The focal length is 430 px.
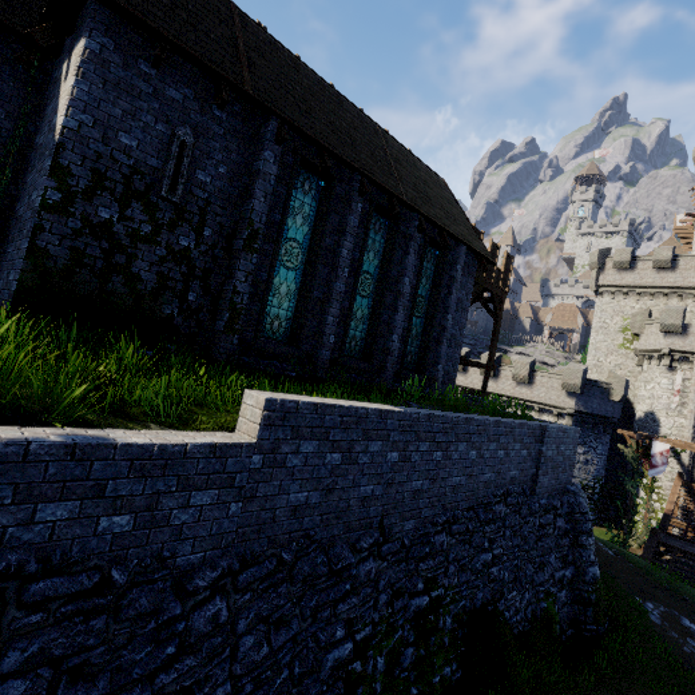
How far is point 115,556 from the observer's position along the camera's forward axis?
455 cm

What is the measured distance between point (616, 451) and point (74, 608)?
4139 cm

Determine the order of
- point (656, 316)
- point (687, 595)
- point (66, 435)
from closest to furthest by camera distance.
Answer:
point (66, 435) → point (687, 595) → point (656, 316)

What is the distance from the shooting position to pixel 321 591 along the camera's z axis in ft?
21.8

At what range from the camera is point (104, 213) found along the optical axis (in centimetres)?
800

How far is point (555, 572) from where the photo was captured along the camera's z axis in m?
13.3

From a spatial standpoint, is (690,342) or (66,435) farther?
(690,342)

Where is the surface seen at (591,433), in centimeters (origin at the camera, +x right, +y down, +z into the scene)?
(1901, 662, 3388)

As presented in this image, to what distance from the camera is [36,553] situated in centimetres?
404

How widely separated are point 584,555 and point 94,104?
1796cm

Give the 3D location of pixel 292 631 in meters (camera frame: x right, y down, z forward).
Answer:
(-0.77, 3.94, 6.21)

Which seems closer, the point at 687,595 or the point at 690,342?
the point at 687,595

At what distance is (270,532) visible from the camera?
5983 millimetres

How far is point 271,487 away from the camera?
5.89 m

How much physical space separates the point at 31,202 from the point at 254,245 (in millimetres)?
4263

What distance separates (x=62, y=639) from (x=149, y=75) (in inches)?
360

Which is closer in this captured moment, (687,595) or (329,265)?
(329,265)

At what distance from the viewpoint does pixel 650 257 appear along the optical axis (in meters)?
37.8

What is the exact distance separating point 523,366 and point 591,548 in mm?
22914

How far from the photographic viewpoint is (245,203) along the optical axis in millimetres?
9948

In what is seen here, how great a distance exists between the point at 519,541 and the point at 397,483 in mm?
5905

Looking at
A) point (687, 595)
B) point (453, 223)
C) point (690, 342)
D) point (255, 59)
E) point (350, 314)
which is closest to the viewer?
point (255, 59)

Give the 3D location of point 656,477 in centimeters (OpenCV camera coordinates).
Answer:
(2333, 973, 3299)
